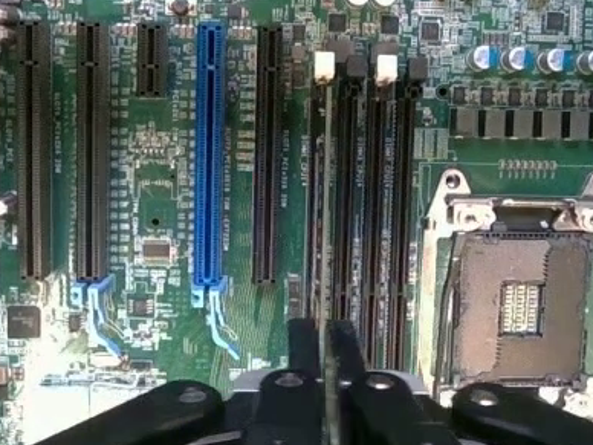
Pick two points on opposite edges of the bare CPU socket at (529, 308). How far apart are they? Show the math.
Physical size ≈ 5.1 cm
Endpoints: (452, 307), (585, 310)
Size in the image = √((585 - 452)² + (310 - 307)²) = 133 px
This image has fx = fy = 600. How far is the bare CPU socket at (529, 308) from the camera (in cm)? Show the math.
Depth = focal length × physical size / size in the image = 600 × 5.1 / 133 = 23.0 cm
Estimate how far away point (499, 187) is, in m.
0.22
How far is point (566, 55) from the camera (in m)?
0.21
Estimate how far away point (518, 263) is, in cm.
22.0
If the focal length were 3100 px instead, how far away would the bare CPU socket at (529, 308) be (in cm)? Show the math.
Depth = focal length × physical size / size in the image = 3100 × 5.1 / 133 = 118.9 cm
